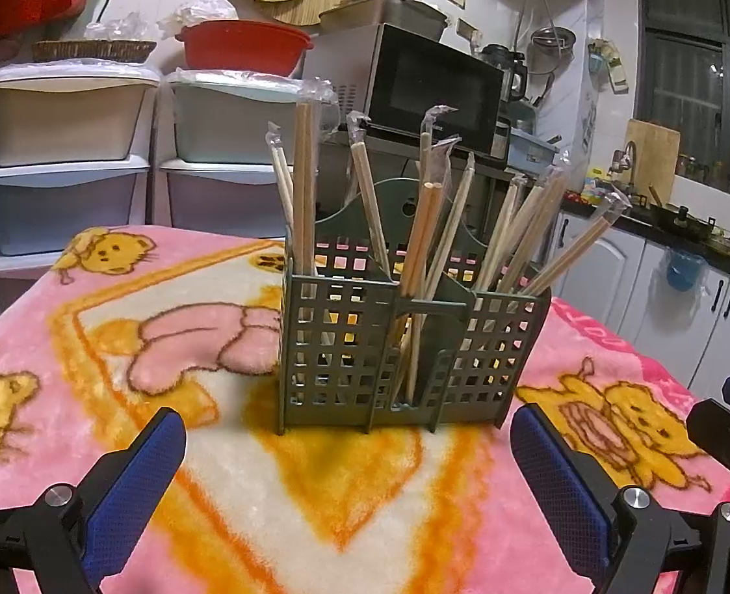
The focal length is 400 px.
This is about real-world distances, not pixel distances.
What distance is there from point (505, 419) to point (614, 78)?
2.339 m

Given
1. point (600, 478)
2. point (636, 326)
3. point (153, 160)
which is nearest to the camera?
point (600, 478)

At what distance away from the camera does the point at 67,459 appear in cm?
17.2

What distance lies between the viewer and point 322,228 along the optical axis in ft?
0.914

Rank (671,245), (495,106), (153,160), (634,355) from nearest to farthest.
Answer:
1. (634,355)
2. (153,160)
3. (495,106)
4. (671,245)

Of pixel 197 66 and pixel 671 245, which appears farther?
pixel 671 245

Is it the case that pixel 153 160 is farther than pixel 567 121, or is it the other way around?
pixel 567 121

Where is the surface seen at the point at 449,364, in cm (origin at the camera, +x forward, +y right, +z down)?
(25.9, 5.6, 4.4)

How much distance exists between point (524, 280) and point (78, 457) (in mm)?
322

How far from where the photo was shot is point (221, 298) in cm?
42.3

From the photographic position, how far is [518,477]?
236 millimetres

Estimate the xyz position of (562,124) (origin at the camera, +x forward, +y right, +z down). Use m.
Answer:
(1.772, 1.039, -0.895)

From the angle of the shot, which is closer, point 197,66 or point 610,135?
point 197,66

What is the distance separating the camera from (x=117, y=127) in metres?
0.573

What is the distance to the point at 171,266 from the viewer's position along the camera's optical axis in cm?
48.8

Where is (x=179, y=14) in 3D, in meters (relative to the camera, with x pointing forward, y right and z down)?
(0.602, -0.367, -0.581)

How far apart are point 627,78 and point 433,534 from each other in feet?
8.108

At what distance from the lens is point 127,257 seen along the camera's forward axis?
49.3 cm

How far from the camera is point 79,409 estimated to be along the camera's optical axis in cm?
21.2

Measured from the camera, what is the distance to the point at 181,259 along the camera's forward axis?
52.3 cm

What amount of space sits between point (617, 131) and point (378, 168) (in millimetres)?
1500

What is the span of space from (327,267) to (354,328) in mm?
71

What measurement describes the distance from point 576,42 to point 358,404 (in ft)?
7.376
